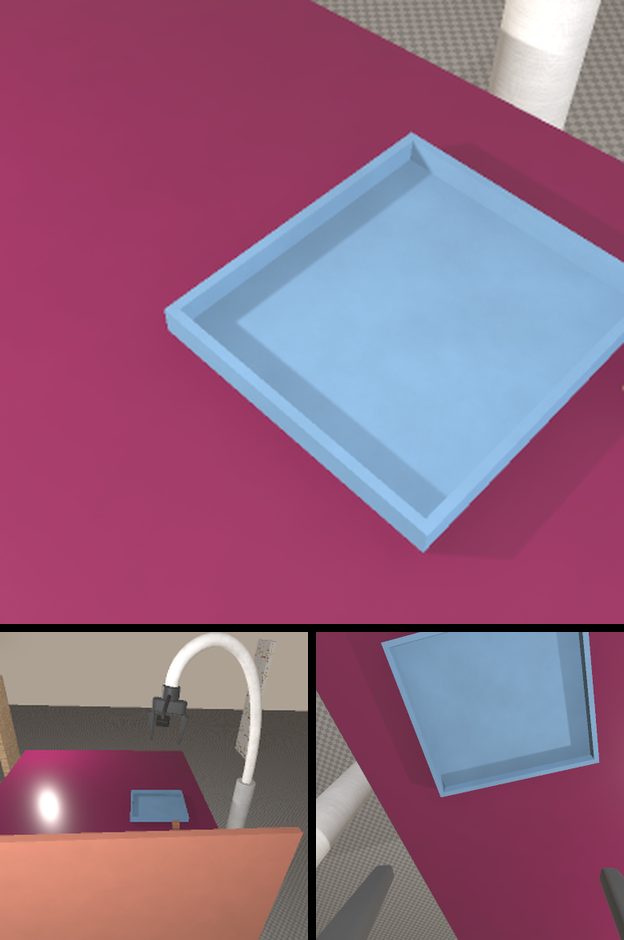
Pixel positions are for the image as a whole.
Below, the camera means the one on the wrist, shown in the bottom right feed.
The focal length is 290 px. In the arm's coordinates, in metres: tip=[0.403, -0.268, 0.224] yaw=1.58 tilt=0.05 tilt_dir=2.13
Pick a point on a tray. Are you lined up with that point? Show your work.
Tray: pixel (497, 703)
Spot straight below the gripper: (494, 715)
Gap right in the image: about 0.004 m
Gap up in the image: about 0.014 m
Image right, in the arm's axes = (cos(yaw), sin(yaw)) = (cos(1.58), sin(1.58)) = (-0.009, 1.000)
Image up, in the arm's axes = (-sin(yaw), cos(yaw)) = (-1.000, -0.009)
Move = gap right * image right + gap up * image up = 0.004 * (-0.009, 1.000) + 0.014 * (-1.000, -0.009) = (-0.014, 0.004) m
New position = tip + move = (0.403, -0.268) + (-0.014, 0.004) = (0.389, -0.264) m
Length of the move = sqrt((-0.014)^2 + 0.004^2) = 0.015 m
Lined up (within 0.02 m)? 0.015 < 0.02, so yes
